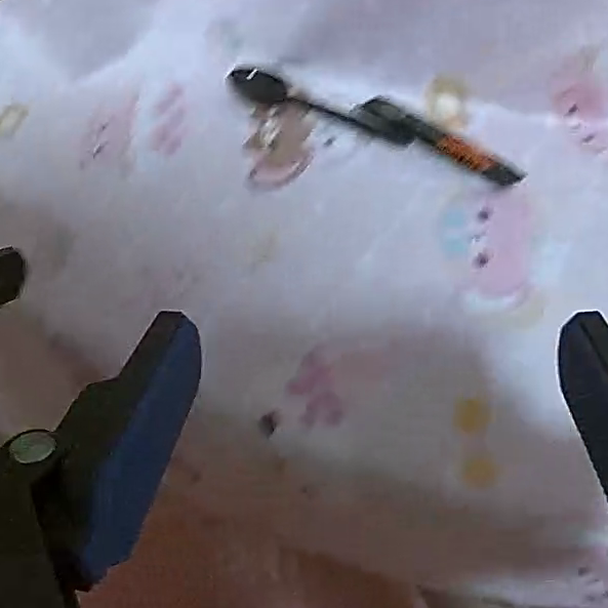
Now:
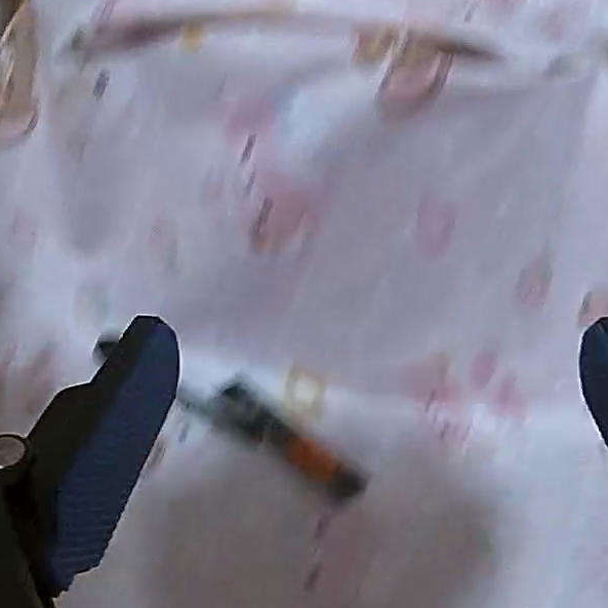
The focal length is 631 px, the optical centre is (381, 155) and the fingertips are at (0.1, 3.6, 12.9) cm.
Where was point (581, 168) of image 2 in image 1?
out of view
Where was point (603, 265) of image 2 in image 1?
out of view
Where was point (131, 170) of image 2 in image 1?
out of view
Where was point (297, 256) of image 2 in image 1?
out of view
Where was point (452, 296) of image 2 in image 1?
out of view
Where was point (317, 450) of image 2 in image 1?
[471, 146]
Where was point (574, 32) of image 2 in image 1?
out of view
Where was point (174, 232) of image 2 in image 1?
out of view
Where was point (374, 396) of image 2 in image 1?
[520, 102]
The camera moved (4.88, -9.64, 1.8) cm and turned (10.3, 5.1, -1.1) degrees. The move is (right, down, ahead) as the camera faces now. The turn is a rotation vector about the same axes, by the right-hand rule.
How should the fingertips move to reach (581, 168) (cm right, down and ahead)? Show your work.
In image 1: out of view, so can't triangulate
Depth ≈ 29.5 cm
Right of the camera ≈ 9.7 cm
Down from the camera ≈ 0.6 cm
From the fingertips = (right, down, depth) − fingertips = (9.7, 0.6, 29.5) − (0.1, 3.6, 12.9) = (9.6, -3.0, 16.6) cm
If I closed now, would that point be between the fingertips? no
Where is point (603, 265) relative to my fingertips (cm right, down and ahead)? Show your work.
In image 1: out of view, so can't triangulate
Depth ≈ 30.7 cm
Right of the camera ≈ 11.4 cm
Down from the camera ≈ 5.6 cm
From the fingertips = (right, down, depth) − fingertips = (11.4, 5.6, 30.7) − (0.1, 3.6, 12.9) = (11.3, 2.0, 17.8) cm
If I closed now, would that point be between the fingertips? no
